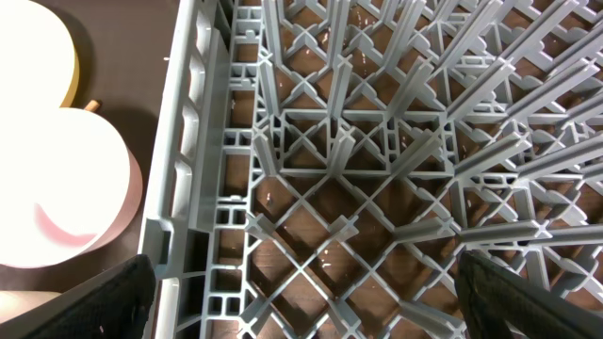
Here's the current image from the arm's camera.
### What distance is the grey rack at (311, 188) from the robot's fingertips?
Approx. 15.9 cm

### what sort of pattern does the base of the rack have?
a criss-cross lattice

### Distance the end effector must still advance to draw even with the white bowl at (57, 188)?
Approx. 16.1 cm

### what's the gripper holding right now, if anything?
nothing, it looks empty

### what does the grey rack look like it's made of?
it looks like it's made of moulded plastic.

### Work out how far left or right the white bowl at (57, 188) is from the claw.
Left 21.3 cm

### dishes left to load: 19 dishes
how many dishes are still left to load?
there are 19 dishes left to load.

